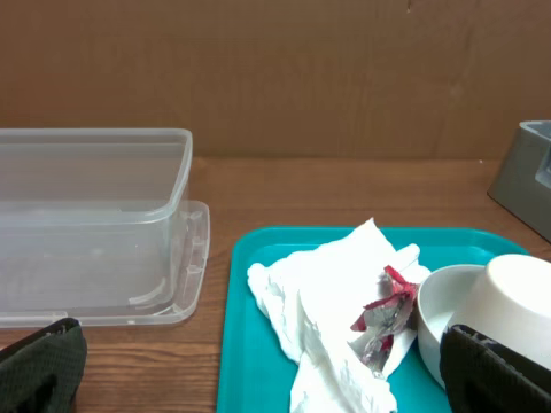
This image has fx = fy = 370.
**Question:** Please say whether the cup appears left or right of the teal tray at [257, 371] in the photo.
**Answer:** right

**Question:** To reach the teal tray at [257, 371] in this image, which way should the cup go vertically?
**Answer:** down

